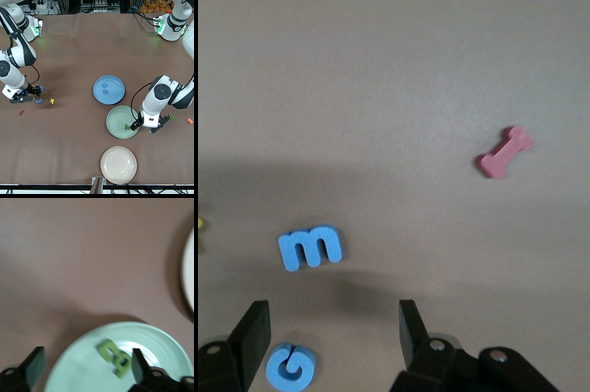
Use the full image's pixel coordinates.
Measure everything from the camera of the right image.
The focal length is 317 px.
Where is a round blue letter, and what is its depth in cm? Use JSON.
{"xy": [289, 368], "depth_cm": 20.8}
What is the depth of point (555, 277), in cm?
20.7
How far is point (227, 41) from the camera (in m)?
0.187
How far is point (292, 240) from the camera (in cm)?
19.7
